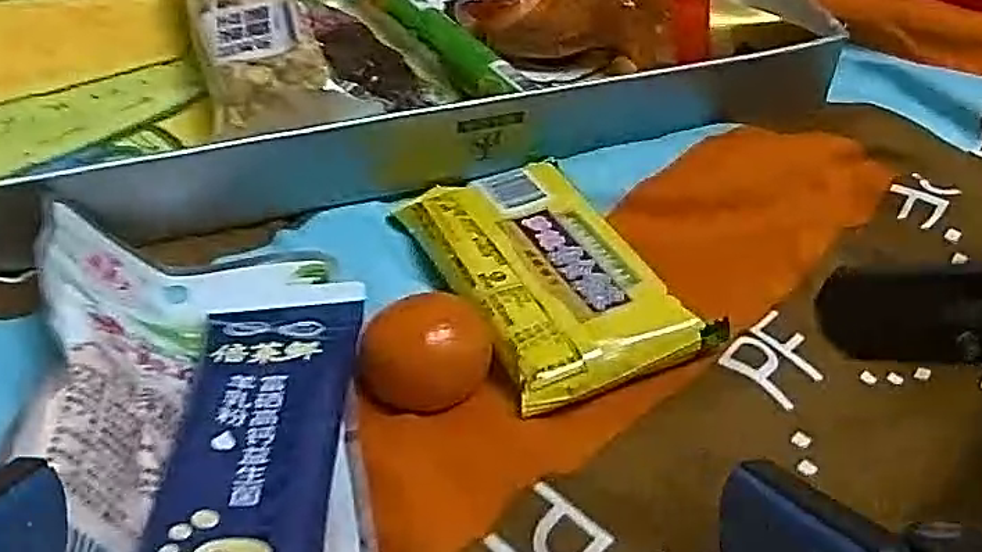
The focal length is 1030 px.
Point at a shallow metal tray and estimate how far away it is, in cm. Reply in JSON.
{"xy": [389, 146], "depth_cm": 31.8}
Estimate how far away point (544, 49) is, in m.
0.393
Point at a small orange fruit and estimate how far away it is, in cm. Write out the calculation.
Location: (426, 350)
Edges: (361, 353), (495, 353)
Size in pixels = 495 - 361 = 134 px
True size ≈ 3.4 cm
Distance from the camera = focal length * true size / size in pixels = 1030 * 3.4 / 134 = 26.1 cm
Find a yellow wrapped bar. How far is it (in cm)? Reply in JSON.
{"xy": [562, 285], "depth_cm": 27.6}
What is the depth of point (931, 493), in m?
0.222
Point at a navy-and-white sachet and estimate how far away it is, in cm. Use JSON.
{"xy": [236, 506], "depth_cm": 20.5}
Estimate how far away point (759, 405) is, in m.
0.243
